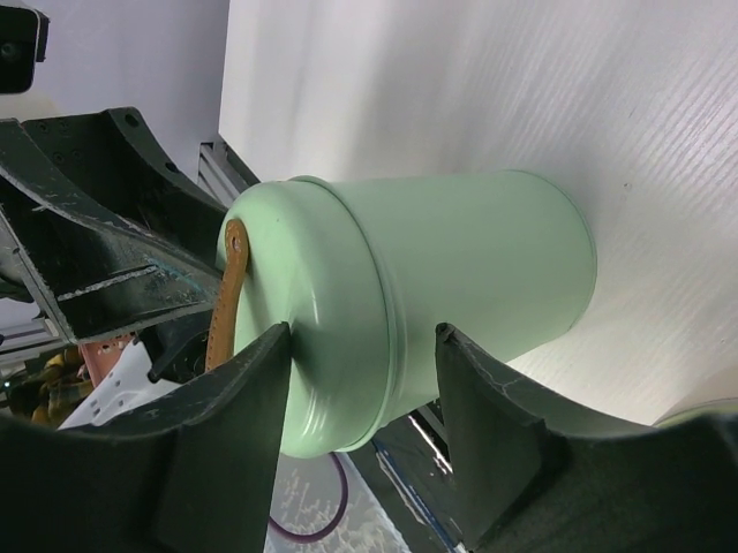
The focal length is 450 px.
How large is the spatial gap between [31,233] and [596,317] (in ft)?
0.890

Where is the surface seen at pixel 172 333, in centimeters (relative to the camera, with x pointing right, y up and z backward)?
(-16.5, -4.7, -37.6)

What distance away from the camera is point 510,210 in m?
0.198

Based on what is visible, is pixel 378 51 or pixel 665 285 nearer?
pixel 665 285

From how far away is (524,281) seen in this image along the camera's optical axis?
18.8 centimetres

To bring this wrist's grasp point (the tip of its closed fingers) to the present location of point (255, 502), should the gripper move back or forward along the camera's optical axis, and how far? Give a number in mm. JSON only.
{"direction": "back", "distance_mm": 46}

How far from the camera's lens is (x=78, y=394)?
0.740 m

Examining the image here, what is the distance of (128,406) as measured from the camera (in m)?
0.371

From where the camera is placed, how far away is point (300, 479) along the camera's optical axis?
21.87 inches

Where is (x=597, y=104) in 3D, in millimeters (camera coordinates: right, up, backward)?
(109, 83, -212)

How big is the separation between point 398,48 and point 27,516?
0.323m

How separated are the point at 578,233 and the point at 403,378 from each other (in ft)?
0.412

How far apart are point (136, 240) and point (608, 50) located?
0.227m

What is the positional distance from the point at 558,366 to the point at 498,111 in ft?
0.489

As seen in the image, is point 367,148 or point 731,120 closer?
point 731,120

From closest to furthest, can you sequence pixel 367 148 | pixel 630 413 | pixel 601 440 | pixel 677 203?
pixel 601 440
pixel 677 203
pixel 630 413
pixel 367 148

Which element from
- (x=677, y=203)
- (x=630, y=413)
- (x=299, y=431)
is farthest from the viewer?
(x=630, y=413)

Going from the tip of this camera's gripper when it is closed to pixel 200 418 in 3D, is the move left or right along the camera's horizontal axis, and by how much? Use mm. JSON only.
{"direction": "left", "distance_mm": 25}

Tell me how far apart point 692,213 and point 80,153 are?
29.0cm

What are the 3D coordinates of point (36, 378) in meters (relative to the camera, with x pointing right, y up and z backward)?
(-0.600, -0.181, -0.803)

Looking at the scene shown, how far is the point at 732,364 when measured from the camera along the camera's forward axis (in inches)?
7.44

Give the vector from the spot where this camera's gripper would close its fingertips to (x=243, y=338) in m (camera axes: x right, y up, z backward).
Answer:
(-0.048, -0.007, -0.030)

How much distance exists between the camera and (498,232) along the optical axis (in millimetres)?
185

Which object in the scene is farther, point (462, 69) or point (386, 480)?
point (386, 480)

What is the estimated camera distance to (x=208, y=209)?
229 millimetres

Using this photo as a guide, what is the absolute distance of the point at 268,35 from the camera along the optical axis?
17.05 inches

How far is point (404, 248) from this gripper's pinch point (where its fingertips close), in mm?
31
